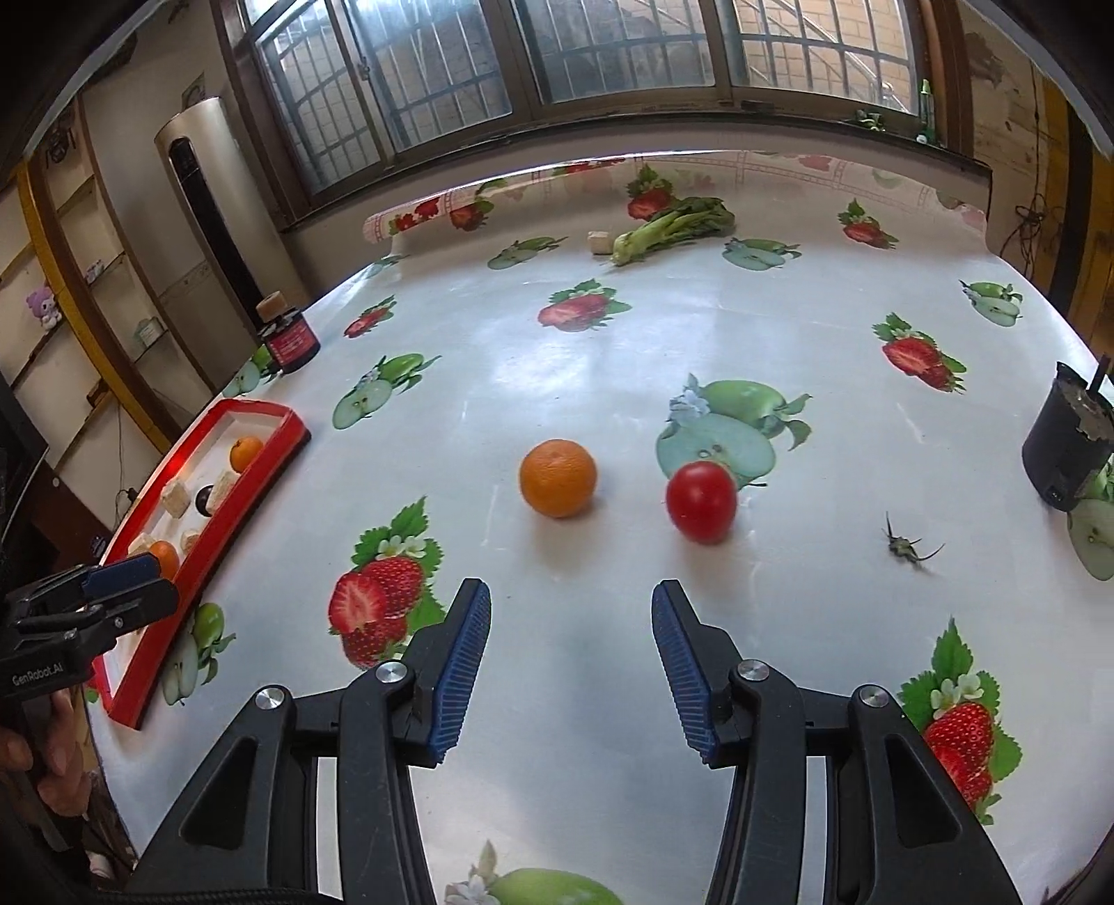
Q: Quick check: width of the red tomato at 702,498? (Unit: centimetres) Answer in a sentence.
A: Measured across, the red tomato at 702,498 comes to 2.9 cm.
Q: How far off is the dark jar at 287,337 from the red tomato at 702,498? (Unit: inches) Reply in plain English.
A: Straight-line distance, the red tomato at 702,498 to the dark jar at 287,337: 18.0 in.
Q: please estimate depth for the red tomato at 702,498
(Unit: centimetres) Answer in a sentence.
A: Measured from the camera, the red tomato at 702,498 is 16.0 cm away.
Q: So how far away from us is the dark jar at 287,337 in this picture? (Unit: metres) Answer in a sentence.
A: The range from the camera to the dark jar at 287,337 is 0.383 m.
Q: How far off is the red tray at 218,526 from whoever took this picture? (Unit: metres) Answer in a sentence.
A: From where the picture was taken, the red tray at 218,526 is about 0.227 m away.
